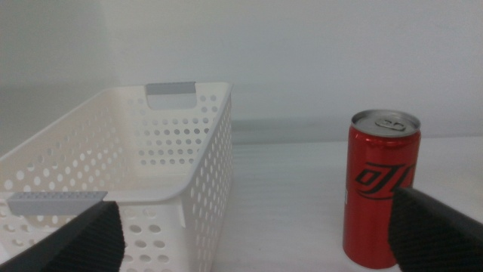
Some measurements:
Q: lateral offset of the dustbin @ [151, 166] from the end effector's fingertips. (in centimetres)
left 13.9 cm

What side-to-side motion aligns the claw with the can @ [381, 188]? (in centimetres)
right 11.3 cm

How far forward of the tool tip is the can @ [381, 188], along the tool axis? (in centimetres)
15.3 cm

Camera-to-dustbin @ [151, 166] range? (in centimetres)
51.3 cm

